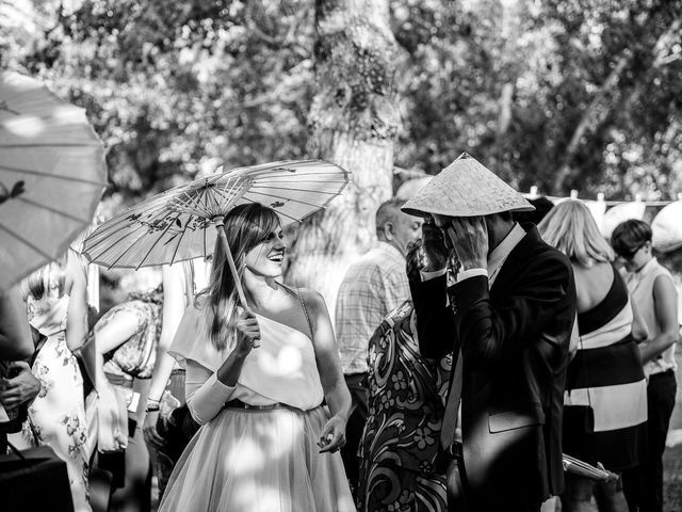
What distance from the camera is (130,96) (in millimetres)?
14539

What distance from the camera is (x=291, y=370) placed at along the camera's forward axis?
395 cm

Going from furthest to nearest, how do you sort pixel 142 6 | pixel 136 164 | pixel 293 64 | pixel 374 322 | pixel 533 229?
pixel 136 164 → pixel 293 64 → pixel 142 6 → pixel 374 322 → pixel 533 229

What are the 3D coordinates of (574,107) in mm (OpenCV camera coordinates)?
(4355, -2768, 17266)

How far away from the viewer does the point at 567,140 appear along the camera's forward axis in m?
17.8

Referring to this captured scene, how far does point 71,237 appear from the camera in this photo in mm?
2475

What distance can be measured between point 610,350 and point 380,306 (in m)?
1.41

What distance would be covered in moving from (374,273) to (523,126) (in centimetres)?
1336

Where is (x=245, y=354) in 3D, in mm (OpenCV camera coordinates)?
(-385, 398, 3740)

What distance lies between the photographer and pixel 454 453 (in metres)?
3.73

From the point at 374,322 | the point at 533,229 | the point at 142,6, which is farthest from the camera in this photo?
the point at 142,6

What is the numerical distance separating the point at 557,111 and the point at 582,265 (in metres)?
12.7

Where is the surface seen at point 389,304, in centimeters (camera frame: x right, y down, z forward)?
(28, 28, 532)

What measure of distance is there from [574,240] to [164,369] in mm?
2438

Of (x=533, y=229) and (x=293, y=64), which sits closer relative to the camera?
(x=533, y=229)

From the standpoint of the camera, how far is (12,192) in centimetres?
247

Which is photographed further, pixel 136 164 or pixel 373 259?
pixel 136 164

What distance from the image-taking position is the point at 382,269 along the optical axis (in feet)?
17.5

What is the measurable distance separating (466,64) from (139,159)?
284 inches

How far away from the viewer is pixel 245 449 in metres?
3.84

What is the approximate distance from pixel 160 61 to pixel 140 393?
10.4 m

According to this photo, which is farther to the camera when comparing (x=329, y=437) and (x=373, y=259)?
(x=373, y=259)

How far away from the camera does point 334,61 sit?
8.11 m
